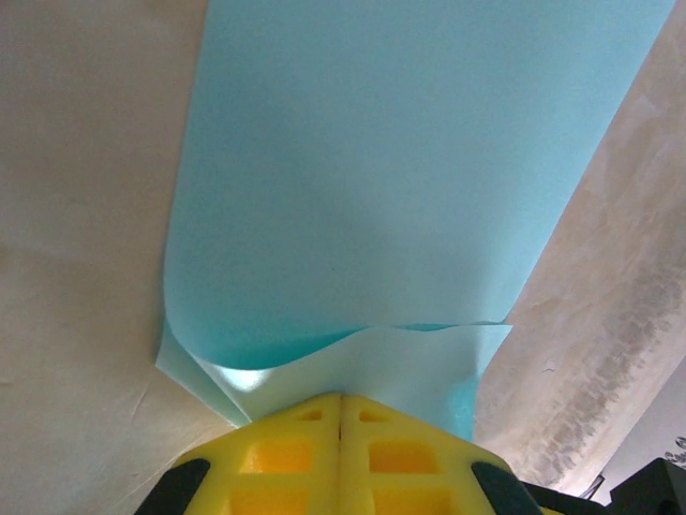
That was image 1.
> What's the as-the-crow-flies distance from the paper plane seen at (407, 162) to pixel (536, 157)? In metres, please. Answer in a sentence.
I'd say 0.041 meters.
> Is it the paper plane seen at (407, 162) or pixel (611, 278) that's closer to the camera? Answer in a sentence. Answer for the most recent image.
The closer one is the paper plane seen at (407, 162).
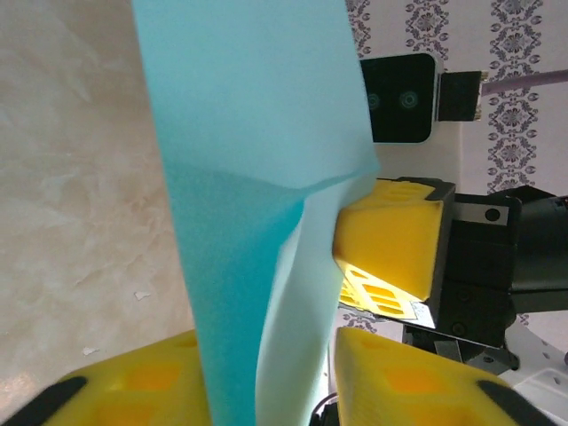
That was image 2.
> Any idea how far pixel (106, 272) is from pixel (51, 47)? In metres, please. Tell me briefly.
Straight line: 0.142 meters.
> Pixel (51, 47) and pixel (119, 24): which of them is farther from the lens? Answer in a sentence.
Pixel (119, 24) is more distant.
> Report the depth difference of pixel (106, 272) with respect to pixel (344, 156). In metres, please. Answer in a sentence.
Pixel (106, 272) sits 0.126 meters further back.
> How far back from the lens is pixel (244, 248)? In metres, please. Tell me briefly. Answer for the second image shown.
Somewhere near 0.070 meters.
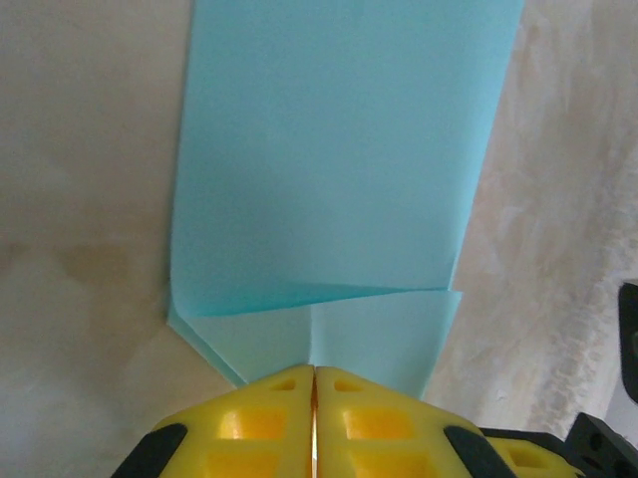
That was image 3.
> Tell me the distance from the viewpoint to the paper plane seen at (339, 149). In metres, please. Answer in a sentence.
The camera is 0.089 meters from the paper plane seen at (339, 149).
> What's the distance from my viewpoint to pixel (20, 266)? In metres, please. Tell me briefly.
Approximately 0.054 meters.
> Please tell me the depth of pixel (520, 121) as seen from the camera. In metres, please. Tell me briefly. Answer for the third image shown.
Depth: 0.144 meters.
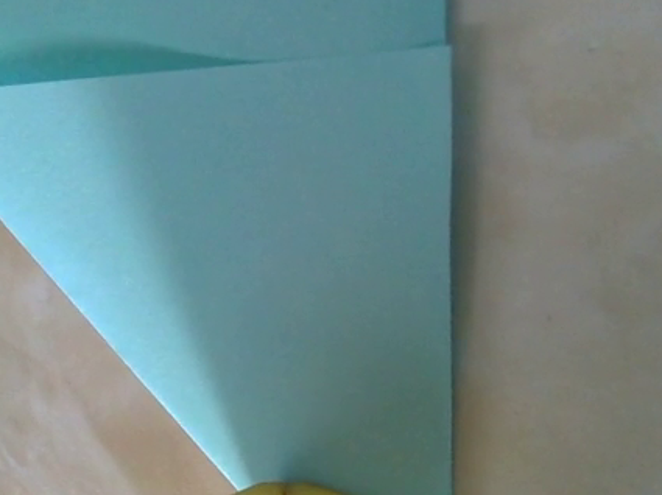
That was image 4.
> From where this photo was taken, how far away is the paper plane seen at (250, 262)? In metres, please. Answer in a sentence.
I'd say 0.085 meters.
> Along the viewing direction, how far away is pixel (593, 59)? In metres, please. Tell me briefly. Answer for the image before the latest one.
Roughly 0.179 meters.
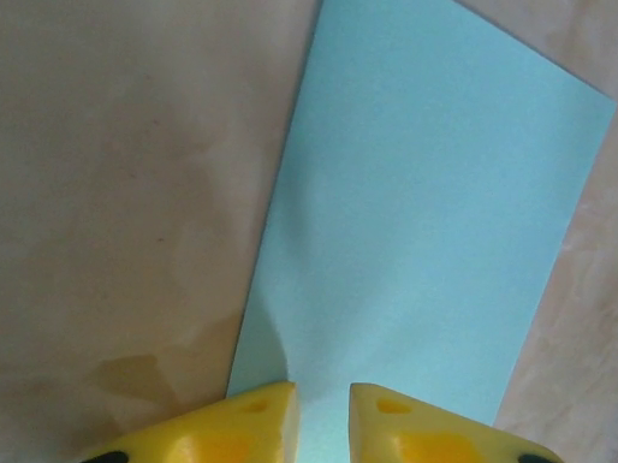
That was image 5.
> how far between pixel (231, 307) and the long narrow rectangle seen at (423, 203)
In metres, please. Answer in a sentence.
They're about 0.044 meters apart.
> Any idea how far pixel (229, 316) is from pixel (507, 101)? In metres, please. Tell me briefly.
Just about 0.074 meters.
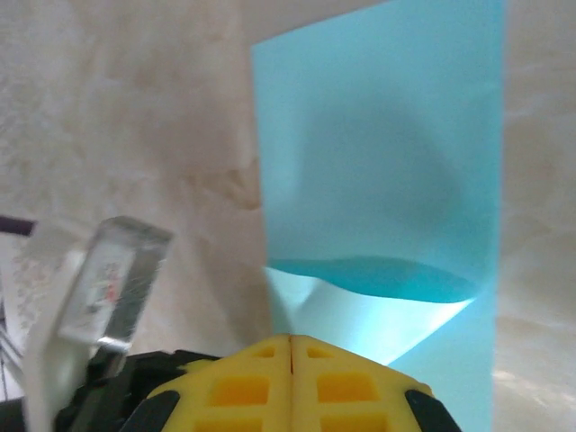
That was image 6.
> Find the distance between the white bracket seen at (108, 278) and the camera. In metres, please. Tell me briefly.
0.119 meters or so.
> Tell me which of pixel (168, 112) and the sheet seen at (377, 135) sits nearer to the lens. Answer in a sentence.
The sheet seen at (377, 135) is nearer the lens.
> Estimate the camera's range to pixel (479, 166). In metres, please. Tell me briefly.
0.112 meters, roughly.
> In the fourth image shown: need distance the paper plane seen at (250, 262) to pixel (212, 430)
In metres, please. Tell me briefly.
0.031 meters or so.
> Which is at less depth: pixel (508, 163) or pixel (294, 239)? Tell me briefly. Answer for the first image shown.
Going with pixel (294, 239).
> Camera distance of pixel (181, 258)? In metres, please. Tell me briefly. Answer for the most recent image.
Looks like 0.220 meters.
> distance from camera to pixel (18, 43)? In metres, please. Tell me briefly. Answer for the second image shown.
Looks like 0.184 meters.
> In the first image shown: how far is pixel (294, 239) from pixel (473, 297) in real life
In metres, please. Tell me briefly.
Best guess: 0.060 meters.
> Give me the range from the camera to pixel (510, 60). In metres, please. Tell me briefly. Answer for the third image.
0.129 meters from the camera.
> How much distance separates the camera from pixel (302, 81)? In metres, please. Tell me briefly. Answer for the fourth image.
About 0.075 meters from the camera.
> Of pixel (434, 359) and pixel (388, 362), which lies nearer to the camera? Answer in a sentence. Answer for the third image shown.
Pretty sure it's pixel (388, 362).
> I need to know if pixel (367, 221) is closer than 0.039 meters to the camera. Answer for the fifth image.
no
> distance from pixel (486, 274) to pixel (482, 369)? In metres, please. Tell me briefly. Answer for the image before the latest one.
Somewhere around 0.032 meters.
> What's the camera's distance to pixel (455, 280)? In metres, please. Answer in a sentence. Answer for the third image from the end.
It's about 0.071 meters away.
